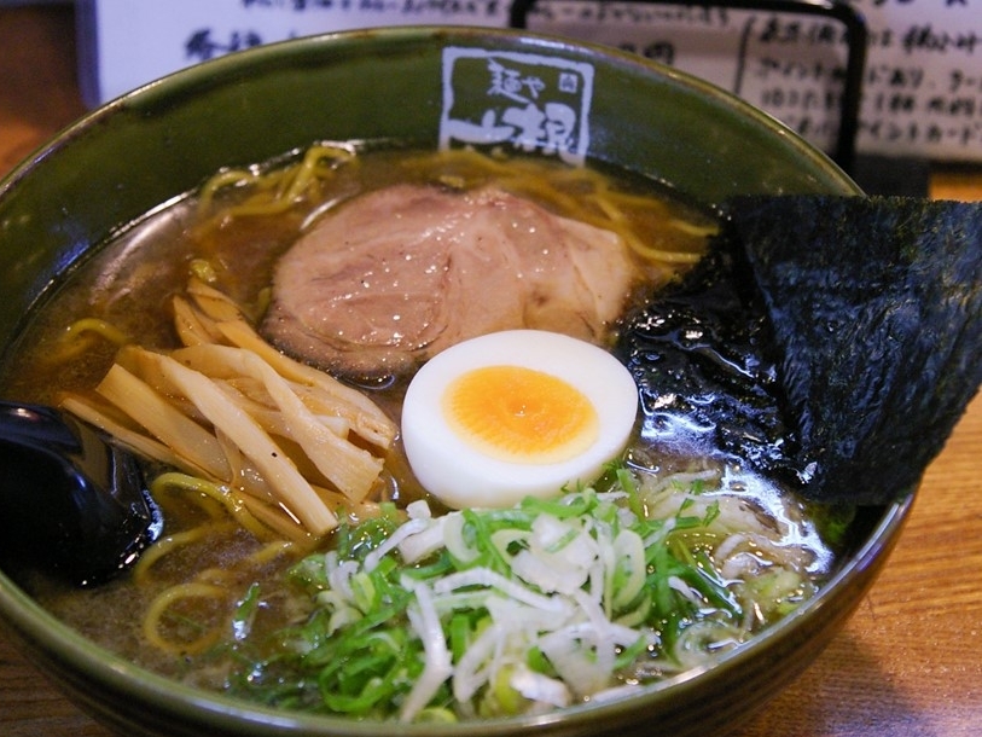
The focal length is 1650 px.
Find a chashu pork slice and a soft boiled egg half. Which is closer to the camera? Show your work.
Chashu pork slice: pixel (440, 279), depth: about 41.2 cm
Soft boiled egg half: pixel (516, 417), depth: about 36.3 cm
Depths: 36.3 < 41.2
Closer to the camera: soft boiled egg half
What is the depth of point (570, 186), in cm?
44.8
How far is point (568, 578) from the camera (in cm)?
31.6
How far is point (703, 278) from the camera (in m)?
0.412
